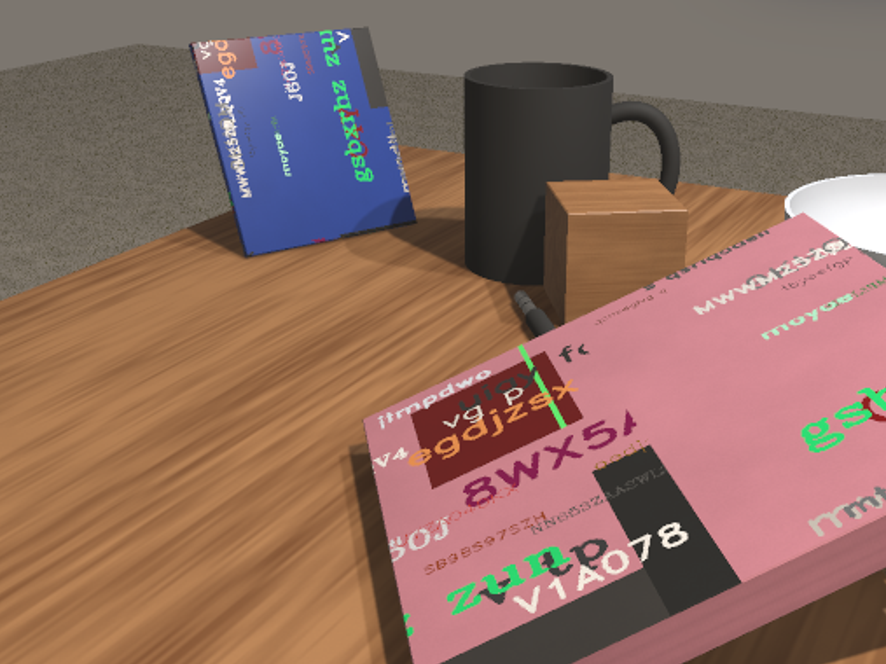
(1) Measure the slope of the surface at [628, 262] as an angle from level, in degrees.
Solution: 90 deg
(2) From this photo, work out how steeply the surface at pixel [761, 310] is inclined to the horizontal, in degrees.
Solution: 23 deg
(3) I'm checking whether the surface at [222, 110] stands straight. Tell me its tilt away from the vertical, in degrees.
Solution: 24 deg
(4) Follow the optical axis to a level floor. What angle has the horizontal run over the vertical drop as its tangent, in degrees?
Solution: 68 deg
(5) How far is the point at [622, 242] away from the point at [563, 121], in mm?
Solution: 76 millimeters
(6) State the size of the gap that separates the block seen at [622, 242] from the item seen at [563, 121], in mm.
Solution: 5 millimeters
